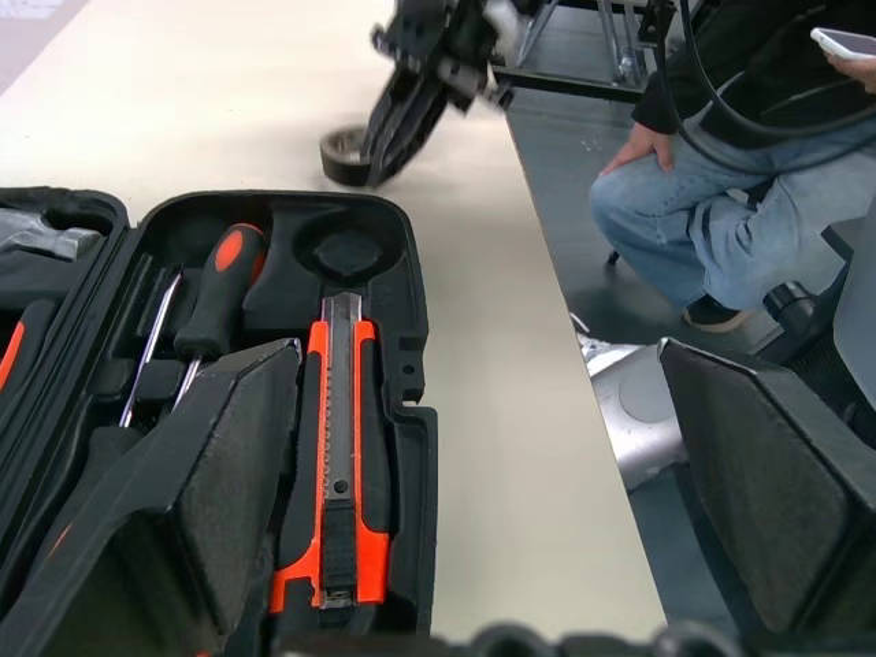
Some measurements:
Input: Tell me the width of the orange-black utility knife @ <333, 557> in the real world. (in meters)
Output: About 0.035 m, judging by the image.
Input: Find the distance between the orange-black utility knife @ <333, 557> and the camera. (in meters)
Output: Depth: 0.184 m.
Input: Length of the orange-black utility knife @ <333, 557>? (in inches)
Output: Looks like 4.9 in.
